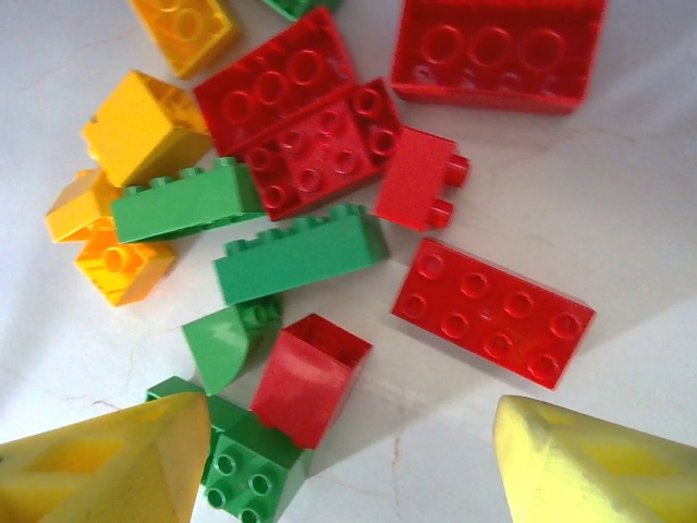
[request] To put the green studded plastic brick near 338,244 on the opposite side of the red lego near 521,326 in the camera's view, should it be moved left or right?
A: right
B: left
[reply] A
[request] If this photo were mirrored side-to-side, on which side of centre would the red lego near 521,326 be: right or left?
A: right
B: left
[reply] B
